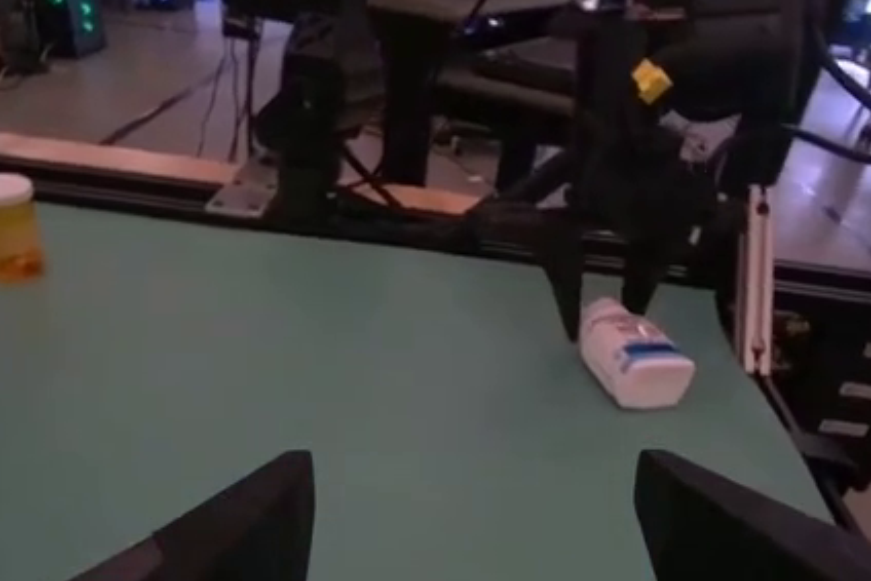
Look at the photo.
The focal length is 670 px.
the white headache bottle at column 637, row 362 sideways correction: right: 12.8 centimeters
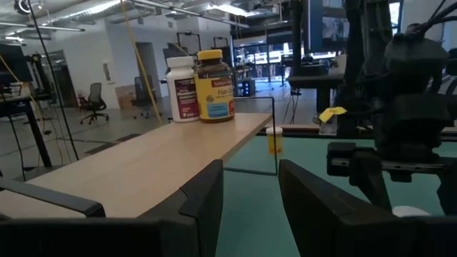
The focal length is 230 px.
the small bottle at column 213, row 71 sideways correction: left: 4.4 centimeters
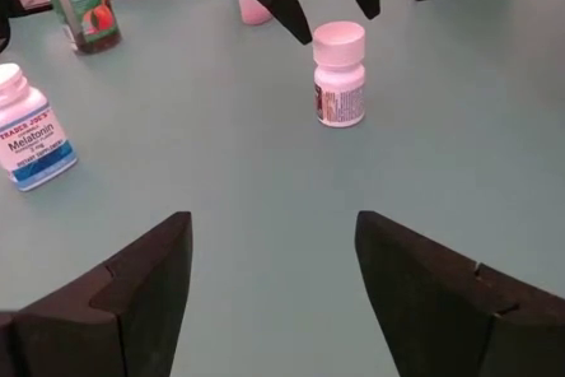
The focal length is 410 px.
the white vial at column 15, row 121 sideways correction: left: 16.0 centimeters
